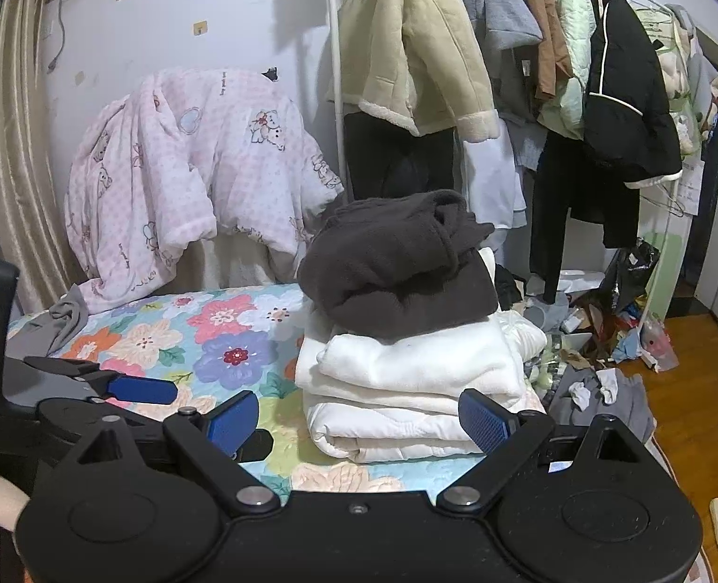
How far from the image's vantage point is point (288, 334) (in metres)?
0.617

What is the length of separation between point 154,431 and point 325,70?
1262 millimetres

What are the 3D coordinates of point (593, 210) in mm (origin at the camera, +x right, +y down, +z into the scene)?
(794, -289, 980)

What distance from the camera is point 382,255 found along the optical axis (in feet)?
1.142

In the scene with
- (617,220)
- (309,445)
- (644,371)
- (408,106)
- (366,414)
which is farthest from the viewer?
(644,371)

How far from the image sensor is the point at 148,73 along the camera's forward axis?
988mm

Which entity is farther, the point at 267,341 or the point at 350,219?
the point at 267,341

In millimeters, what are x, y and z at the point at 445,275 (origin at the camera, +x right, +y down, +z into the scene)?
(90, -17, 360)

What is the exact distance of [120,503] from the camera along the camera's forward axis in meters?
0.043

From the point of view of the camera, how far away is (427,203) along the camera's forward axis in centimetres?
36.1

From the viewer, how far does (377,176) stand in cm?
93.0

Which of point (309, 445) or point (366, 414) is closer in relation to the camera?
point (366, 414)

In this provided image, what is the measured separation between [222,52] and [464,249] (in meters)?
1.213

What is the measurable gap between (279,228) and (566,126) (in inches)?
33.70

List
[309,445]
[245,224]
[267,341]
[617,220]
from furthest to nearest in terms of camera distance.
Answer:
[617,220] → [245,224] → [267,341] → [309,445]

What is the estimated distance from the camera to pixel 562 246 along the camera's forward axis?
3.494 ft

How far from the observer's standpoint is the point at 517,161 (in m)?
0.925

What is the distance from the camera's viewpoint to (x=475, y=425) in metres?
0.107

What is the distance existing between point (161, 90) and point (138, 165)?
21.6 cm

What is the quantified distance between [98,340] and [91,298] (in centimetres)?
16.8

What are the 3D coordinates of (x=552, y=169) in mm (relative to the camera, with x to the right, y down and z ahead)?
(600, -390, 930)

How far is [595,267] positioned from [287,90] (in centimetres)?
140.6
